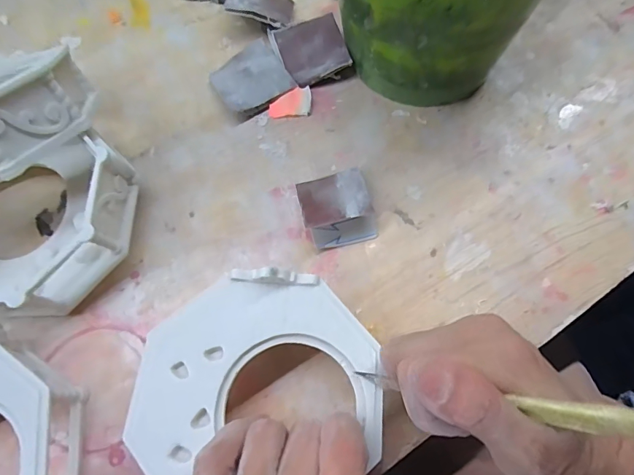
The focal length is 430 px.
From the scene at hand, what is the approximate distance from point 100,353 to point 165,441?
7.7 cm

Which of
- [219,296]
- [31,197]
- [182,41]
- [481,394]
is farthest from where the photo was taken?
[182,41]

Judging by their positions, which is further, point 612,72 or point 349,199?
point 612,72

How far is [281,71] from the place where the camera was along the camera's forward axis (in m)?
0.317

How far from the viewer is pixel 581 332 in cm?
60.2

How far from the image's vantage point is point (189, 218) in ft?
0.935

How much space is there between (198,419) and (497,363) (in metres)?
0.137

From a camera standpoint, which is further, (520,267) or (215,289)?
(520,267)

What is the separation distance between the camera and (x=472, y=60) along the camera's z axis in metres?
0.271

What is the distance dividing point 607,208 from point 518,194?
0.194ft

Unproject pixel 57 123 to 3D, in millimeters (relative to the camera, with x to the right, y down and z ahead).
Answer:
(-137, -61, 240)

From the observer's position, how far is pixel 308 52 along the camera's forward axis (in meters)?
0.319

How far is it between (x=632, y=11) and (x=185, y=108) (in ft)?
1.218

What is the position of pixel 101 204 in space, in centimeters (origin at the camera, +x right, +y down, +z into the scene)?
(-11.7, -1.8, 24.6)

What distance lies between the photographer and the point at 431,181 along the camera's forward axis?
289 mm

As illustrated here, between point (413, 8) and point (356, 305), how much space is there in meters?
0.169

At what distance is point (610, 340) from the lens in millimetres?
570

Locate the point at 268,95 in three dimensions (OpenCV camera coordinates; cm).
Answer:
(-3.4, -10.1, 31.1)

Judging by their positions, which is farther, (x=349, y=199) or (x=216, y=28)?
(x=216, y=28)

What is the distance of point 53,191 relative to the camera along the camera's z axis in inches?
11.86

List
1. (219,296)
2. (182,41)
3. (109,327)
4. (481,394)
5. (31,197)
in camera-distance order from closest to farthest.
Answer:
(481,394)
(219,296)
(109,327)
(31,197)
(182,41)

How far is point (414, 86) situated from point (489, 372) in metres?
0.200

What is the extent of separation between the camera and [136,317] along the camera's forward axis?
261 millimetres
